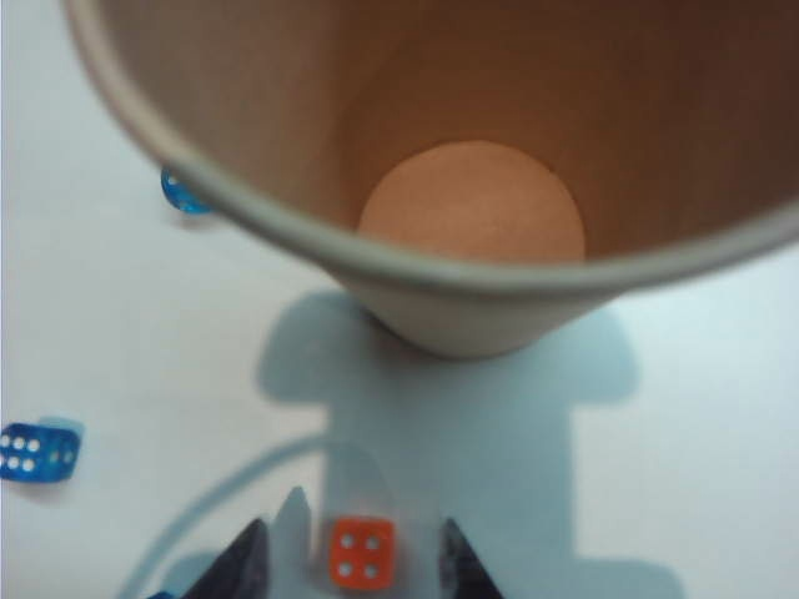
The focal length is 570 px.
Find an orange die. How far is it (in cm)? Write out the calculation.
Location: (362, 552)
Endpoints: (328, 551), (395, 555)
Size in the image = √((395 − 328)² + (555 − 551)²) = 67 px
Real size ≈ 1.3 cm
Distance from the camera = focal length × real size ÷ size in the image = 570 × 1.3 ÷ 67 = 11.1 cm
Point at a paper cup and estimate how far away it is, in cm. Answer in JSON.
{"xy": [462, 268], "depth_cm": 3.7}
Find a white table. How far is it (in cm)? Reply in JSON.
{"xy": [101, 325], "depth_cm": 13.5}
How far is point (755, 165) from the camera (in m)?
0.062
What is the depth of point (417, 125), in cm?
12.6
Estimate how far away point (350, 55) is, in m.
0.098
